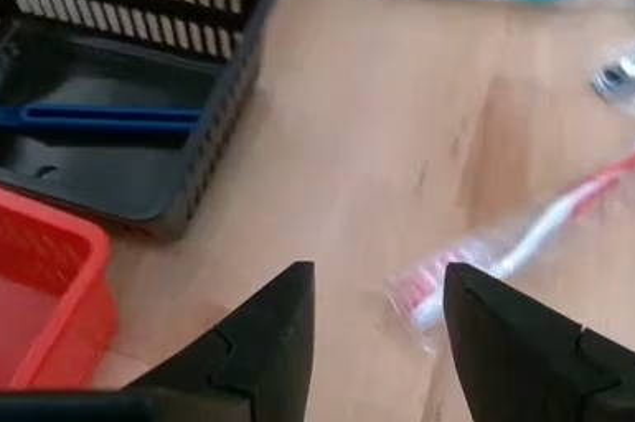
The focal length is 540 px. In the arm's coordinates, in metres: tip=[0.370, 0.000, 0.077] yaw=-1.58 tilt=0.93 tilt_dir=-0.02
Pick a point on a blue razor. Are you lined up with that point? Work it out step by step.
Blue razor: at (66, 117)
Where the gripper would land if lowered vertically: (361, 390)
Gap right in the picture ≈ -0.121 m
Gap up in the picture ≈ 0.105 m
Picture right, in the arm's axes = (cos(yaw), sin(yaw)) = (cos(-1.58), sin(-1.58)) = (-0.009, -1.000)
Picture up, in the arm's axes = (-sin(yaw), cos(yaw)) = (1.000, -0.009)
Move = gap right · picture right + gap up · picture up = -0.121 · (-0.009, -1.000) + 0.105 · (1.000, -0.009) = (0.106, 0.120) m
Goal = tip + move = (0.370, 0.000) + (0.106, 0.120) = (0.476, 0.120) m
Distance to move = √(0.106² + 0.120²) = 0.160 m
Lined up (within 0.02 m)? 0.160 ≥ 0.02, so no
